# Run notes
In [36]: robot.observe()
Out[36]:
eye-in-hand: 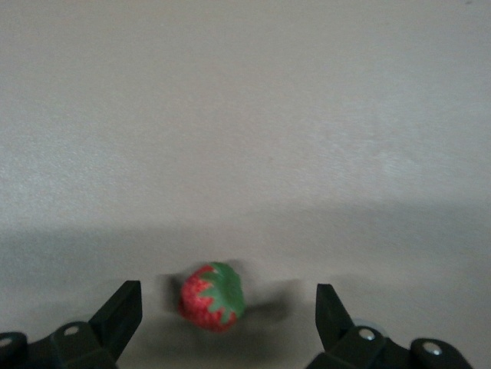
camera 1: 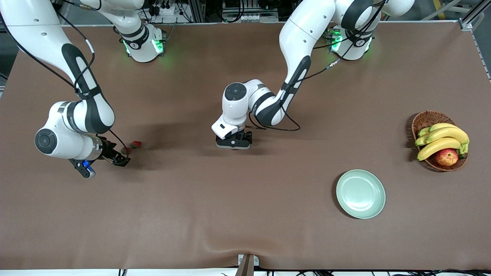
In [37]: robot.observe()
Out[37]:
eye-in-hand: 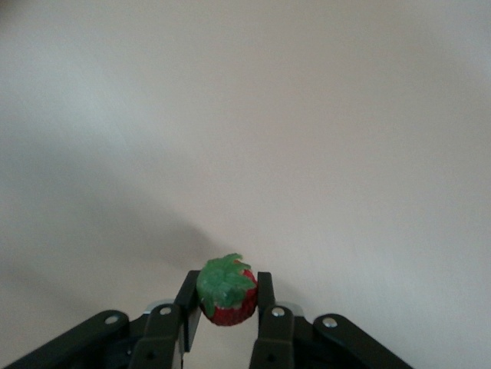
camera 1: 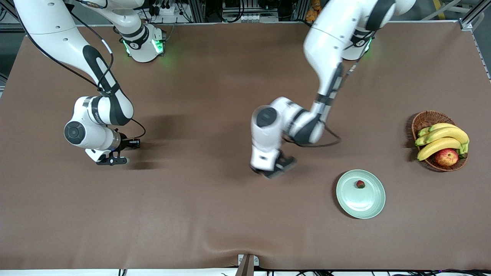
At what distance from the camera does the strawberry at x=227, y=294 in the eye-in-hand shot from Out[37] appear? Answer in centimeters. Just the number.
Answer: 12.7
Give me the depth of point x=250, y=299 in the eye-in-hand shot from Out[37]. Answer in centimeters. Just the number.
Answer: 13.2
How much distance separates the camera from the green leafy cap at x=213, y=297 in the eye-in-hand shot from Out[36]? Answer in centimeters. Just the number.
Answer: 13.8
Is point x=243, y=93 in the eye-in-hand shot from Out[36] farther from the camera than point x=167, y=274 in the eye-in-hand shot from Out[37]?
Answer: no
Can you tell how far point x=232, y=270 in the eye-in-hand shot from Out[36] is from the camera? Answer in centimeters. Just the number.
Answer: 15.8
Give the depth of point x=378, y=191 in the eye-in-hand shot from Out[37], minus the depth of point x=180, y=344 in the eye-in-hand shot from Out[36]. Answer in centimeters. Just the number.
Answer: 5.8
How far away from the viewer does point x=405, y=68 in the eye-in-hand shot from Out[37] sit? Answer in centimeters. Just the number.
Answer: 22.8
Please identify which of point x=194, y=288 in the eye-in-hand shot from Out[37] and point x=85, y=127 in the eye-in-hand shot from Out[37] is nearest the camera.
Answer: point x=194, y=288 in the eye-in-hand shot from Out[37]
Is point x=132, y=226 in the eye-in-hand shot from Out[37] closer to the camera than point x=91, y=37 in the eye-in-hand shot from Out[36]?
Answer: no
